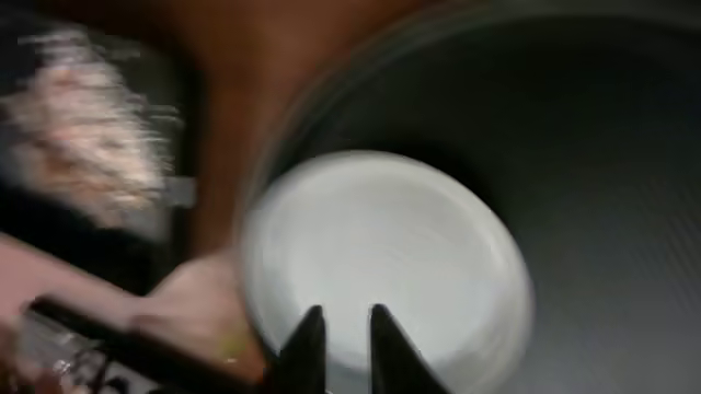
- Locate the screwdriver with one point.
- This photo doesn't show any screwdriver.
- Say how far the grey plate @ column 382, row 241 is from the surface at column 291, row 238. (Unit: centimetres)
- Approx. 6.5 cm
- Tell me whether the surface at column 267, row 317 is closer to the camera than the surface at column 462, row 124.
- No
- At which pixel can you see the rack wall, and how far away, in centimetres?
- No rack wall in view, so I can't say.
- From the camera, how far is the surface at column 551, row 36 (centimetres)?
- Approx. 18.4 cm
